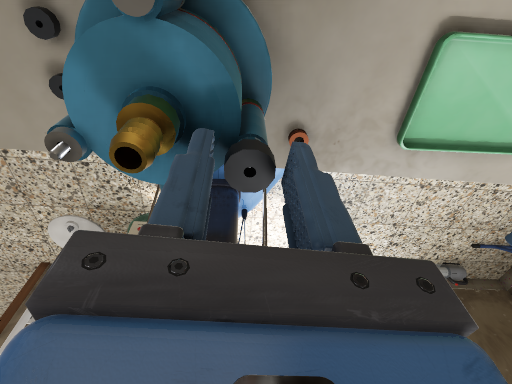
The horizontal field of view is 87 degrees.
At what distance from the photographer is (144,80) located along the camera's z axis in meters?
0.14

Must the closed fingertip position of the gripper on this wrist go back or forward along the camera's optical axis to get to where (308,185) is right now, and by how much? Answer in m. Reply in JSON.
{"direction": "back", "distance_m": 0.038}

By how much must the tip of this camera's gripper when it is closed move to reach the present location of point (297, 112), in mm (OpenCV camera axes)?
(57, -83, 196)

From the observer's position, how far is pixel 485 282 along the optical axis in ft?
6.49

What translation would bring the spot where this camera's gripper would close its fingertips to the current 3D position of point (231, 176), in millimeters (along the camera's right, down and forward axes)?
(-10, 11, -9)

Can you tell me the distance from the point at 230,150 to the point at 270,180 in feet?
0.09

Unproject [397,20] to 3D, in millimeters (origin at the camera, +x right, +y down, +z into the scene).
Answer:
(152, -184, 289)

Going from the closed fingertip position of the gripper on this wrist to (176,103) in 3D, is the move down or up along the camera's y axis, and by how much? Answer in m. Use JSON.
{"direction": "up", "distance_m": 0.026}

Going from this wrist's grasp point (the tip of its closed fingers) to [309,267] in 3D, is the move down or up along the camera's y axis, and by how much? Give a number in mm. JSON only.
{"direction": "down", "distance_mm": 38}

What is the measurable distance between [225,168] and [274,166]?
0.084 ft

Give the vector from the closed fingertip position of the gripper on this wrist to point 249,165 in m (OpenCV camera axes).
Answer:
(0.000, 0.006, -0.012)

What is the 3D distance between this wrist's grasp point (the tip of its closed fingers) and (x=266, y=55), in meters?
0.08

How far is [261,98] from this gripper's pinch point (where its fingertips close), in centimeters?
7.0

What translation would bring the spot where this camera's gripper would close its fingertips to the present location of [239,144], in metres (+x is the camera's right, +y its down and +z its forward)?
(-0.005, -0.005, -0.012)

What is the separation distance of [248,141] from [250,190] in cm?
2.7

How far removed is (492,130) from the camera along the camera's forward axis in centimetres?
36.8

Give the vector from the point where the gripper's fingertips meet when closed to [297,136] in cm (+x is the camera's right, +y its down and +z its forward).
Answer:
(5.8, -5.4, 20.3)

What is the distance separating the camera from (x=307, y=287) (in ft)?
0.20

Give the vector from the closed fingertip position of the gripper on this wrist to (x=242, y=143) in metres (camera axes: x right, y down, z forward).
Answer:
(-0.004, -0.006, -0.013)

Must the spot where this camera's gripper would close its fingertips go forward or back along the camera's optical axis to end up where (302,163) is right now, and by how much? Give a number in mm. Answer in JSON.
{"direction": "back", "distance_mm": 24}
